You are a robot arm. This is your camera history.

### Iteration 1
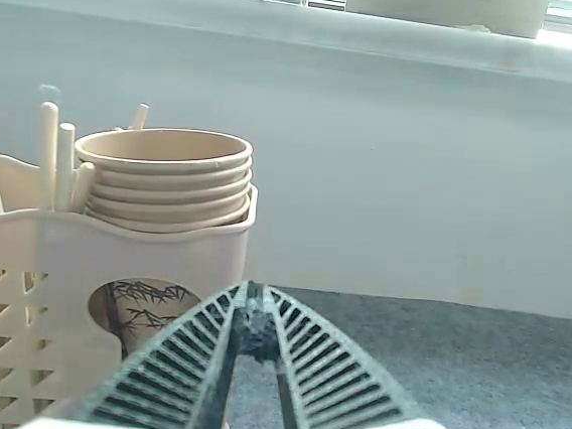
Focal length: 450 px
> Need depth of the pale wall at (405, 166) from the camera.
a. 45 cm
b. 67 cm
a.
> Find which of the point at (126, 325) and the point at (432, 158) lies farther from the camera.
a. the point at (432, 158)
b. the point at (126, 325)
a.
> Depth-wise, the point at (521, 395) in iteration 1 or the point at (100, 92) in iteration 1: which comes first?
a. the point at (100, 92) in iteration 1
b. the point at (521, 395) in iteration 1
b.

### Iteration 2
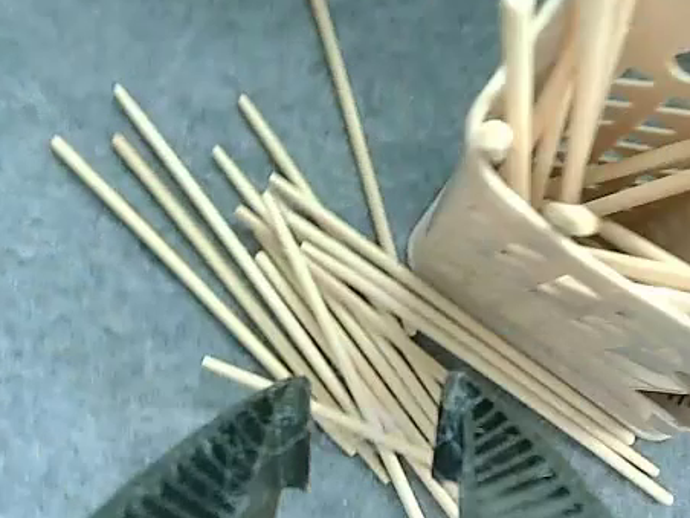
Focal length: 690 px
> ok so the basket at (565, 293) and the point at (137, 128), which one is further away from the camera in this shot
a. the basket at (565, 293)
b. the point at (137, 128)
b.
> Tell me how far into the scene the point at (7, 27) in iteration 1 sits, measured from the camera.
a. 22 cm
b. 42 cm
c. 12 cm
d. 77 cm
b.
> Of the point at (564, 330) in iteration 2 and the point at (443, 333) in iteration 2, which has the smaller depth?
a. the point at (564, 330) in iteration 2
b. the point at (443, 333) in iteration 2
a.
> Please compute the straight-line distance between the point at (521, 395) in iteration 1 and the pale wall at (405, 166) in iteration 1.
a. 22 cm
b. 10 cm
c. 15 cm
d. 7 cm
a.
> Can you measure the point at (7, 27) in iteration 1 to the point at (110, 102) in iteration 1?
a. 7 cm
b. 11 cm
b.
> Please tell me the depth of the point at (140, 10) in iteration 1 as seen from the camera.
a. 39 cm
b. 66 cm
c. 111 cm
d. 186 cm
a.
